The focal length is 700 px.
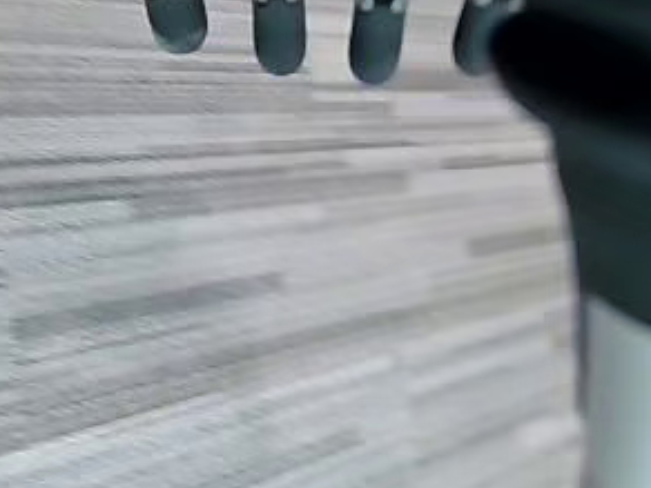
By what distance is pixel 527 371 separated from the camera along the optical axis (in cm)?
101.2

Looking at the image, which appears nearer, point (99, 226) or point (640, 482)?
point (640, 482)

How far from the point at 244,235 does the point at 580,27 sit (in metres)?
0.692

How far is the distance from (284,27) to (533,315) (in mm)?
931

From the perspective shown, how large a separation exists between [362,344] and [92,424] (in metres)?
0.311

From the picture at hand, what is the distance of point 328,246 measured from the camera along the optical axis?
811 millimetres

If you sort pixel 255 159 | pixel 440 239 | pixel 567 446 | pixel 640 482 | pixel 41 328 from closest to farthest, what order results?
pixel 640 482 → pixel 41 328 → pixel 255 159 → pixel 440 239 → pixel 567 446

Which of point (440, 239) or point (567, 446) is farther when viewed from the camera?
point (567, 446)

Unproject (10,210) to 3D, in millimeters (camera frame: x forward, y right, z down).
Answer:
(611, -264, -30)

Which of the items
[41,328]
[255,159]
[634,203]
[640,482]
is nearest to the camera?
[634,203]

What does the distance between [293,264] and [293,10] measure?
2.048 feet

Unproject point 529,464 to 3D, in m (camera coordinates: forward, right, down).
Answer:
(1.007, 0.292, 0.313)

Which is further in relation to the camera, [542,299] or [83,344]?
[542,299]

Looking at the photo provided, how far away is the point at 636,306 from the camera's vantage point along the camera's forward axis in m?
0.072

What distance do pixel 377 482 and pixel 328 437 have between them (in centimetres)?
9.3

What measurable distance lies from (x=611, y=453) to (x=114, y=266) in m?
0.615

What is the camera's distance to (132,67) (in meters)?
0.672

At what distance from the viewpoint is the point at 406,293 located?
0.879 metres

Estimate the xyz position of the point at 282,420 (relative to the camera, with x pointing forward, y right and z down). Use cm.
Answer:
(77.0, -4.4, 18.6)

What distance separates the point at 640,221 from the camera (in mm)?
69

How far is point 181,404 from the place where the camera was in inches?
27.74

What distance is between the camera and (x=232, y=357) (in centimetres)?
73.9

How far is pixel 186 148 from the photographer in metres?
0.708
